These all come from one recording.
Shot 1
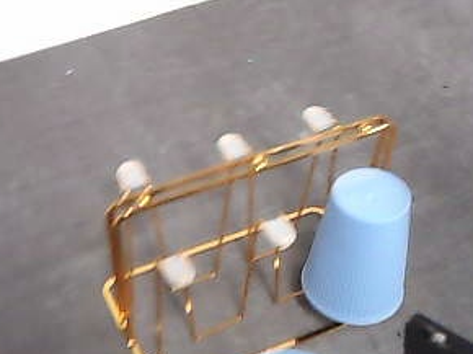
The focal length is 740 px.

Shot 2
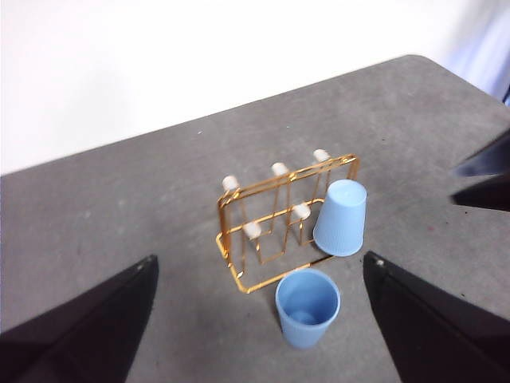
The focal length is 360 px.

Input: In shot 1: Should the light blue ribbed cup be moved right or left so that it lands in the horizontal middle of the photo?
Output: left
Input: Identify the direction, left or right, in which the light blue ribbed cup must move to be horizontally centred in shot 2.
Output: left
